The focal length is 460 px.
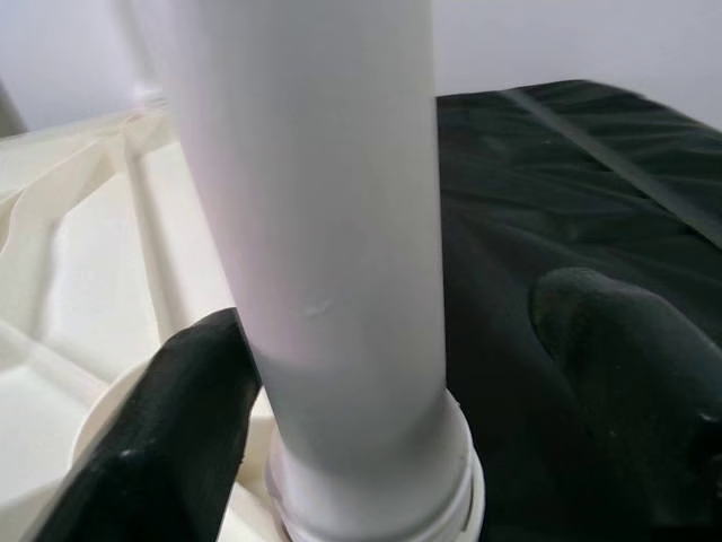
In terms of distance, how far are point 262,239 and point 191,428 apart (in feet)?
0.092

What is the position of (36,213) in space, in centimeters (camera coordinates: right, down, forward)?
(-24.8, -3.8, 34.7)

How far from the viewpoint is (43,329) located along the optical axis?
0.755ft

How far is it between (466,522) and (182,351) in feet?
0.218

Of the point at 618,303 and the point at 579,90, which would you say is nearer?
the point at 618,303

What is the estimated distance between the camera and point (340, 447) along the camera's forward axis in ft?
0.264

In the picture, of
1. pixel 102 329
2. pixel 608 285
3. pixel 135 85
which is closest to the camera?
pixel 608 285

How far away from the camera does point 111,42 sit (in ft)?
1.380

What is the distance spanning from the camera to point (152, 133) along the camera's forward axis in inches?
18.26

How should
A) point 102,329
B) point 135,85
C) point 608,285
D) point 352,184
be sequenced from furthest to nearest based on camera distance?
1. point 135,85
2. point 102,329
3. point 608,285
4. point 352,184

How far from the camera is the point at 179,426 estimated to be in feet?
0.204

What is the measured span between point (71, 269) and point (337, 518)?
0.866ft

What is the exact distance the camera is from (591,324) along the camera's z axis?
0.076 meters

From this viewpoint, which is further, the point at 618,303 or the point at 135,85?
the point at 135,85

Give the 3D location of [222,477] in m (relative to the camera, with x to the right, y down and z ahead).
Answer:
(-0.021, 0.032, 0.069)

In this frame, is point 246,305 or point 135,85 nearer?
point 246,305

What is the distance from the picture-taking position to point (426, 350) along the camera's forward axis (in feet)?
0.249

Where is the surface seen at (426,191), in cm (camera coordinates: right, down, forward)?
(0.9, -1.0, 6.5)

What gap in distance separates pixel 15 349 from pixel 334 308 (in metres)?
0.225

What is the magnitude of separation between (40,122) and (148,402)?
0.517 meters

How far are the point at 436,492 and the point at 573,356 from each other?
36 millimetres

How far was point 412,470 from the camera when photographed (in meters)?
0.083

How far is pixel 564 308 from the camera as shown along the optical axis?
0.082 meters
